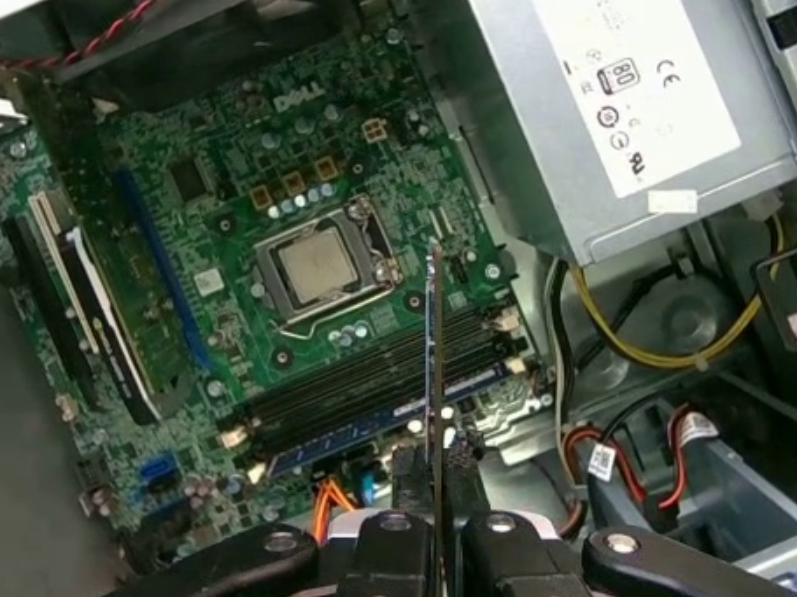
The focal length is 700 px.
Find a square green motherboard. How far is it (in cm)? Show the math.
Pixel: (211, 258)
Edges: (33, 345), (466, 178)
Apparent size = sqrt((466 - 33)^2 + (345 - 178)^2) = 464 px
Real size: about 24.3 cm
Distance = focal length * real size / apparent size = 700 * 24.3 / 464 = 36.7 cm
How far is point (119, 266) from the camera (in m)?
0.306
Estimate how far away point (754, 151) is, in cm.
21.6
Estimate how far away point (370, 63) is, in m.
0.358
